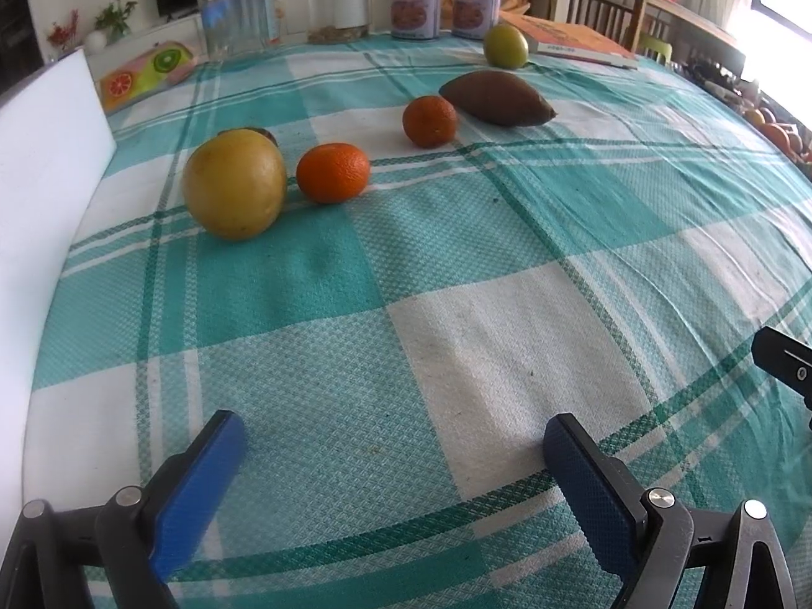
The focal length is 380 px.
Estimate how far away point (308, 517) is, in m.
0.10
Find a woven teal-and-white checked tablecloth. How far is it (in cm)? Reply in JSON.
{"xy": [459, 334], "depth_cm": 13.4}
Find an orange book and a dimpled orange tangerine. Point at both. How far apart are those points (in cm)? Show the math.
Orange book: at (577, 39), depth ≈ 40.2 cm
Dimpled orange tangerine: at (333, 172), depth ≈ 16.4 cm
Offset in the image plane ≈ 44.1 cm
Depth offset = 40.2 − 16.4 = 23.8 cm
Total distance = √(offset in the image plane² + depth offset²) = √(44.1² + 23.8²) = 50.1 cm
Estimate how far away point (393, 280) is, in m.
0.15
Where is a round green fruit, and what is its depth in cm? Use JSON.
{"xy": [504, 45], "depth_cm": 31.1}
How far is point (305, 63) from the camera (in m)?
0.33
